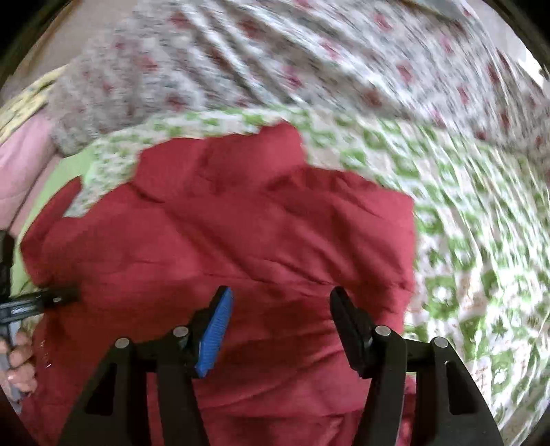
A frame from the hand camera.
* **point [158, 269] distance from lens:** 0.156 metres.
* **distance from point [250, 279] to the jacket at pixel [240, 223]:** 0.043 metres.
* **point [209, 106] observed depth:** 0.341 metres.
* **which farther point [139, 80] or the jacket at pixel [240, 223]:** Point [139, 80].
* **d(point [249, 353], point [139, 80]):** 0.495 metres.
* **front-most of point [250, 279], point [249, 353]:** Point [249, 353].
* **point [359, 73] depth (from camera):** 0.263 metres.
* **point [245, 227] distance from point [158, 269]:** 0.084 metres.
